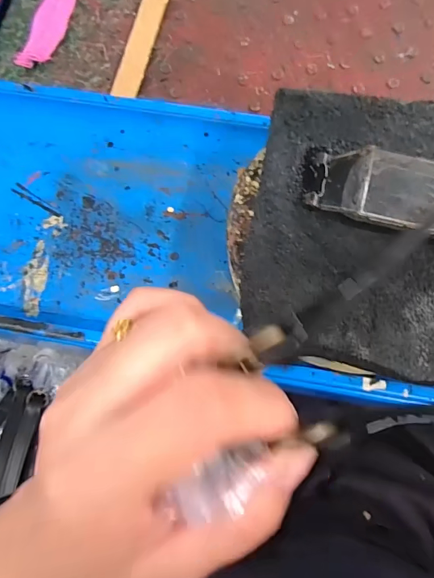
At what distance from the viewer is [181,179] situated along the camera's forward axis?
333 millimetres

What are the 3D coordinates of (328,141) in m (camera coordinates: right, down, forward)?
(0.072, -0.094, 0.256)

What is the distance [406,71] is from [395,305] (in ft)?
0.846

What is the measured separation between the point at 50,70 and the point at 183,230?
0.216m

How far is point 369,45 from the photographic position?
0.370 metres

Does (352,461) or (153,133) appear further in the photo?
(352,461)

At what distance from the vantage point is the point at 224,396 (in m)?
0.107

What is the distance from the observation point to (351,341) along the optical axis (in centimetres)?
22.1

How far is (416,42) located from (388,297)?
0.290m

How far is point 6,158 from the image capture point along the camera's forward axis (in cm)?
35.1

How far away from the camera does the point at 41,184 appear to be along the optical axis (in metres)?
0.345

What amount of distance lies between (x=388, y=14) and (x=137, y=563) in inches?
18.26

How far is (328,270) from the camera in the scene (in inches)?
9.19

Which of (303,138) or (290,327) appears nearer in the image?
(290,327)

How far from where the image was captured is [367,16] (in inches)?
14.83

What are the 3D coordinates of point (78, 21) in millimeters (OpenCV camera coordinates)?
(-132, -260, 410)

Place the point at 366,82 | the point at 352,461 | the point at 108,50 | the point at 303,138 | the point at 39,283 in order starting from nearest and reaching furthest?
the point at 303,138 < the point at 39,283 < the point at 366,82 < the point at 108,50 < the point at 352,461

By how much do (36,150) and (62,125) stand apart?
3.0 centimetres

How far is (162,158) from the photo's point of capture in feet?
1.112

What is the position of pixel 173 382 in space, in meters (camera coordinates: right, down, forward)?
(-0.010, 0.024, 0.106)

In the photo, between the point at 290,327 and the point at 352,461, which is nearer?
the point at 290,327

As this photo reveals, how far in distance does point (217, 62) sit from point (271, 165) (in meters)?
0.184

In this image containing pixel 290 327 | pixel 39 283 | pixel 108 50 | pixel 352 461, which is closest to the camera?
pixel 290 327
